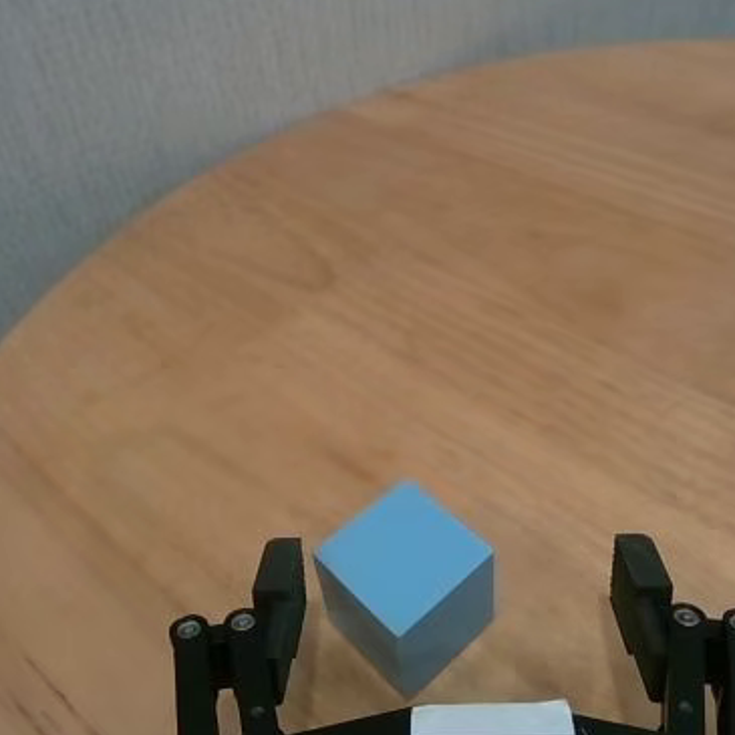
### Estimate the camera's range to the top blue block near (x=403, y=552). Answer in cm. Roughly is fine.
approx. 18 cm

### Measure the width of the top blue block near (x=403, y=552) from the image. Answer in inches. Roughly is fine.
approx. 1 in

